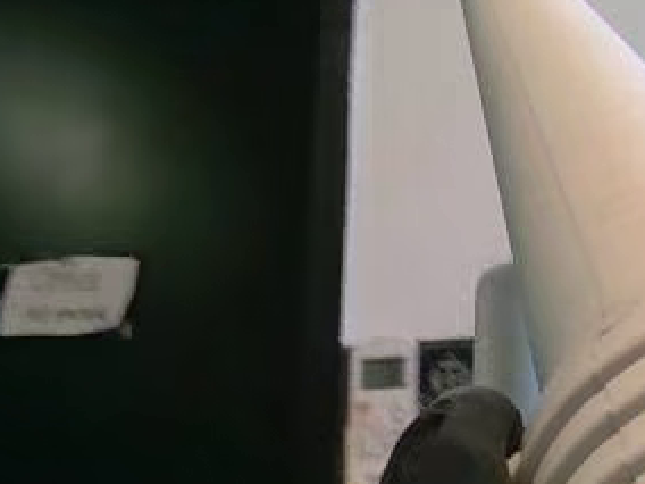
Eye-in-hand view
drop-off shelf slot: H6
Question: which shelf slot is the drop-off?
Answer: slot H6

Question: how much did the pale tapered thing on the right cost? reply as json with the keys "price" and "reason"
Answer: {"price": null, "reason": "can't tell the price from a photo"}

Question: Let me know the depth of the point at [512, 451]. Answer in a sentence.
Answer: The camera sees the point at [512, 451] at a depth of 2.9 inches.

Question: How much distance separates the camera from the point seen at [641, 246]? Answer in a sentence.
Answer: In camera coordinates, the point seen at [641, 246] has a depth of 3.3 inches.

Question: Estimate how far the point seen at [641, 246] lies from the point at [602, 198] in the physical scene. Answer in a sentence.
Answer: The actual distance between the point at [602, 198] and the point seen at [641, 246] is close to 0.5 inches.

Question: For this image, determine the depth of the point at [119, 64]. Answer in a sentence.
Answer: The point at [119, 64] is at a depth of 39.8 inches.

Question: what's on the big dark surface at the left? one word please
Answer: label

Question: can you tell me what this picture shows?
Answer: a close-up with a big dark panel with a whitish label on the left, a pale tapered object with a ridged part on the right, and a dark rounded tip at the bottom.

